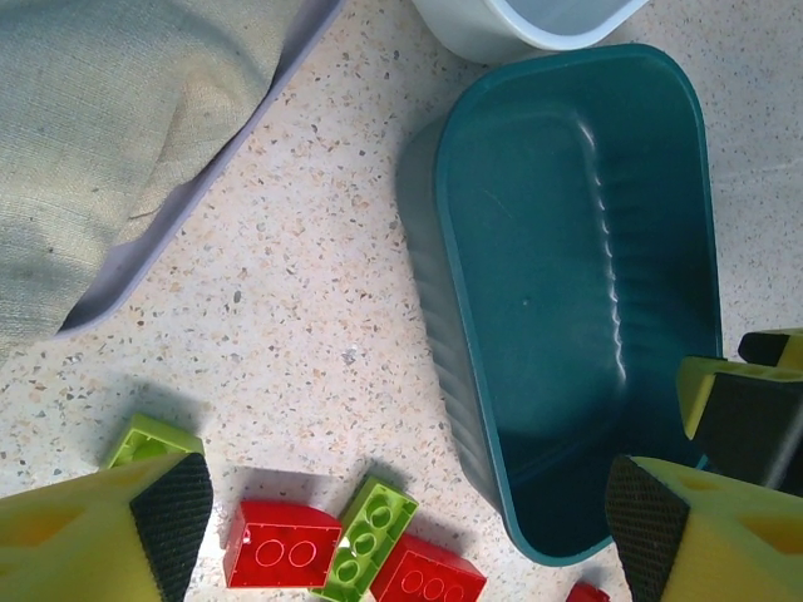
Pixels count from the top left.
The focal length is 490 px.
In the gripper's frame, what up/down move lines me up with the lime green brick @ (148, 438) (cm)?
down 7 cm
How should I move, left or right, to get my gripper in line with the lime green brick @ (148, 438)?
left
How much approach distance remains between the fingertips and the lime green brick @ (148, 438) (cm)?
8 cm
